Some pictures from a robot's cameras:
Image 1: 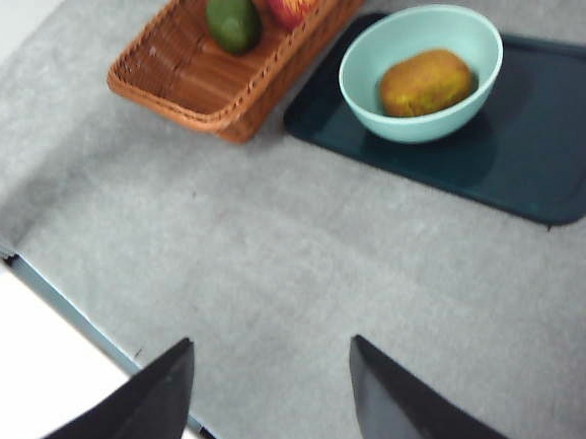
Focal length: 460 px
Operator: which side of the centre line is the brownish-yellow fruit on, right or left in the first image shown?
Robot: Right
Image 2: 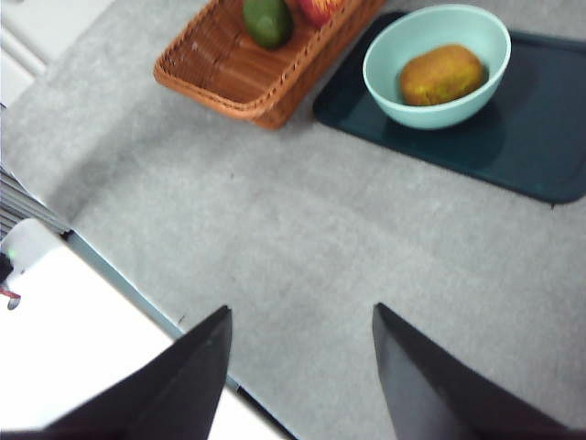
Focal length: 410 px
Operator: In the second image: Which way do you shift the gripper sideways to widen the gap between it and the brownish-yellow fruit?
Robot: Left
